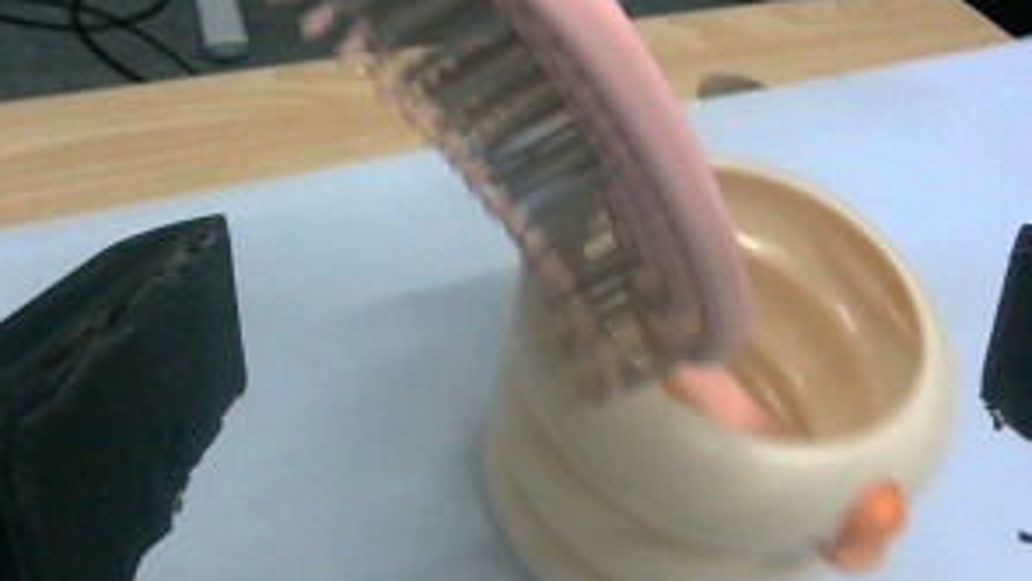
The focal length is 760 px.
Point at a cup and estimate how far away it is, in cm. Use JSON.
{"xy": [729, 488], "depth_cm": 14.4}
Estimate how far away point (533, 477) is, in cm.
18.2
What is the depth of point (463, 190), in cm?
31.4
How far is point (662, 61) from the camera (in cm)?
43.4
